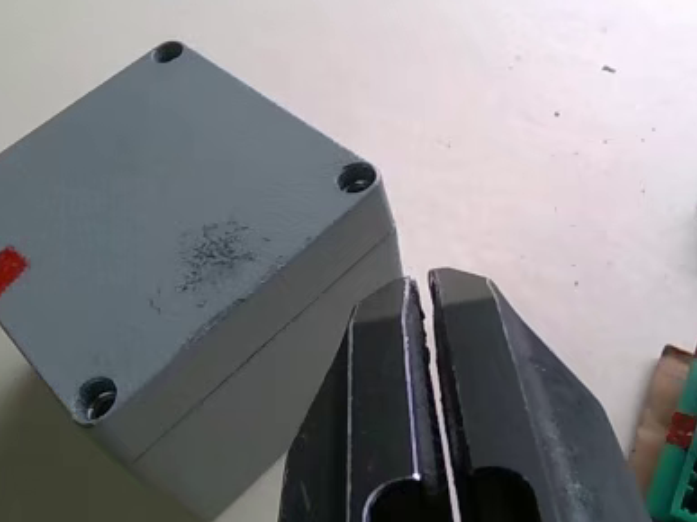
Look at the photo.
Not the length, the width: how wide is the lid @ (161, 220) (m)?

0.068

